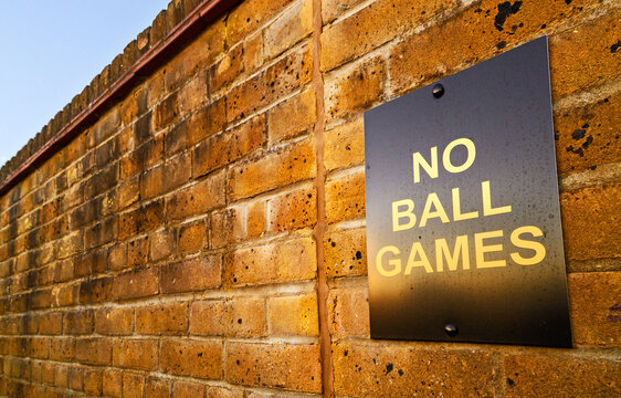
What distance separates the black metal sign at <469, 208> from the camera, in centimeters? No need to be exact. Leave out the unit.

82

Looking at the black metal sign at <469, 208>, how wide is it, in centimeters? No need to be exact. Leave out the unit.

22

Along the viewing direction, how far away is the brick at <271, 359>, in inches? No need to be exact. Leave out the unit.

42

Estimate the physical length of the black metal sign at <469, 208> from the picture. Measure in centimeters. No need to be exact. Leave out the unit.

32

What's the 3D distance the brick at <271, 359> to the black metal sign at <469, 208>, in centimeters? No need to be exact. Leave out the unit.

41

